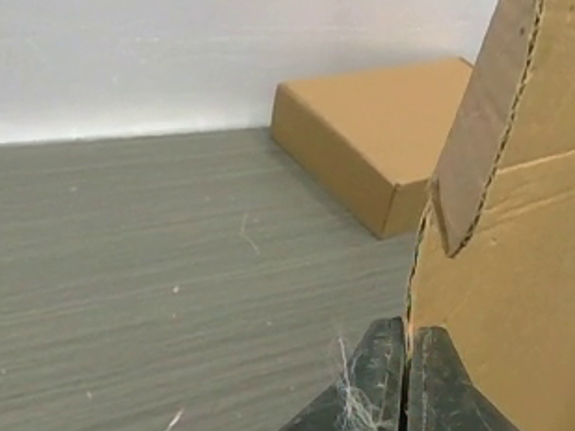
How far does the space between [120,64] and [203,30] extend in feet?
0.273

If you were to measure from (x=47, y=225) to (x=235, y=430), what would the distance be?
0.238 metres

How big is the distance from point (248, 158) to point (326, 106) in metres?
0.091

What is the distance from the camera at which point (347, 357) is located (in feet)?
1.754

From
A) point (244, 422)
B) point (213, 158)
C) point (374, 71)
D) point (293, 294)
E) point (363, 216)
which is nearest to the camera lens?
point (244, 422)

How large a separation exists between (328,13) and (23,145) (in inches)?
12.53

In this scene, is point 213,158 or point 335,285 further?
point 213,158

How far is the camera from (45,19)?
0.657m

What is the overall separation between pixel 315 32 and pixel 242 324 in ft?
1.170

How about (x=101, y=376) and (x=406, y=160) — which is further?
(x=406, y=160)

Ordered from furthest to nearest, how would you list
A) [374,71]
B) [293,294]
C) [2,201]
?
[374,71] > [2,201] > [293,294]

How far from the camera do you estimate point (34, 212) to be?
0.613 metres

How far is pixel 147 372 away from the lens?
0.501 metres

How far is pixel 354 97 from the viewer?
0.732 m

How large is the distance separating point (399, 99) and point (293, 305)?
0.923 feet

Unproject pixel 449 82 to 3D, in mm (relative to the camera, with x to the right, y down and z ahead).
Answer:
(180, -148, 803)

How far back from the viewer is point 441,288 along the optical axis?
176 millimetres

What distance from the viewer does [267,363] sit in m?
0.520

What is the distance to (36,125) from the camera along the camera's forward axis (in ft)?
2.312

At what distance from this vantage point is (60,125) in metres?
0.714

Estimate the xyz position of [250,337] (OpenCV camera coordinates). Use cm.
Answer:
(-2.6, 8.9, 53.7)

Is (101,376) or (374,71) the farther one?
(374,71)

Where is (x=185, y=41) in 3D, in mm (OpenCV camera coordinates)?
(-93, -163, 719)
